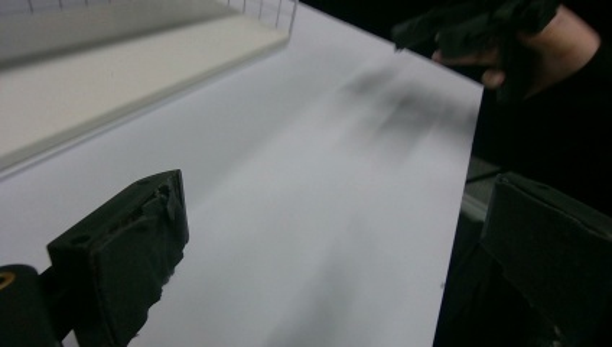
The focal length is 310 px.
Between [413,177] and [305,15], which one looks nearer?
[413,177]

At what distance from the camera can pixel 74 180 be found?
18.6 cm

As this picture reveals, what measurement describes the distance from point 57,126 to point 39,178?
1.42 inches

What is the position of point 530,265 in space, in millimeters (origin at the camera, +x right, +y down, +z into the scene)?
(55, 22, 76)

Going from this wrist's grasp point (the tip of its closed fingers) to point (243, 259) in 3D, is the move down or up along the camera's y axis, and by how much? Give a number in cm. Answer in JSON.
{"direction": "down", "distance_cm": 4.1}

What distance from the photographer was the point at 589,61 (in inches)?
11.11

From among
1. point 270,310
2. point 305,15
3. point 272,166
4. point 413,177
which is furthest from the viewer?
point 305,15

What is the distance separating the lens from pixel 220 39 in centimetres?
34.1

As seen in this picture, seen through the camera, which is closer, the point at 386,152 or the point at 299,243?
the point at 299,243

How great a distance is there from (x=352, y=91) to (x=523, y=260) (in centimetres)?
30.6

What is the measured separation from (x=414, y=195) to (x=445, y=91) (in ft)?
0.798

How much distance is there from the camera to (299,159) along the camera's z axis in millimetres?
251

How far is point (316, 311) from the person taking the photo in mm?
166

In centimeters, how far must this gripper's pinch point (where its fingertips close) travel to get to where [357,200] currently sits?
12.5

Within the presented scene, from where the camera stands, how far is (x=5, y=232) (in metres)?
0.155

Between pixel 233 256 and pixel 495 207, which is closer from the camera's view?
pixel 495 207

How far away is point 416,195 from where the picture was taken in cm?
25.5

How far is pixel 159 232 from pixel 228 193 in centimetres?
13.9

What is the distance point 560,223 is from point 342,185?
0.175m

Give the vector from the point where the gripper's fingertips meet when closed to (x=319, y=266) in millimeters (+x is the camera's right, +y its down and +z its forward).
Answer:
(-2, 48, 72)

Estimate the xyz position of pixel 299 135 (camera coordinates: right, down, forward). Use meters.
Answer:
(-0.006, -0.034, 0.275)

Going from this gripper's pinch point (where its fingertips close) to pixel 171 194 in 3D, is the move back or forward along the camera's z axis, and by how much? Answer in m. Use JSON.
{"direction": "back", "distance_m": 0.038}

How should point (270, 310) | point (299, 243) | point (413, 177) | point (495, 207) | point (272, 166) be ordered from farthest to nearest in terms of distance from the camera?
point (413, 177) → point (272, 166) → point (299, 243) → point (270, 310) → point (495, 207)

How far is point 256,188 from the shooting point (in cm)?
21.8

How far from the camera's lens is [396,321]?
17.2 centimetres

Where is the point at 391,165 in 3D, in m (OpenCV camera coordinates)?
(0.076, -0.007, 0.277)

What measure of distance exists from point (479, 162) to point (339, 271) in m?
1.350
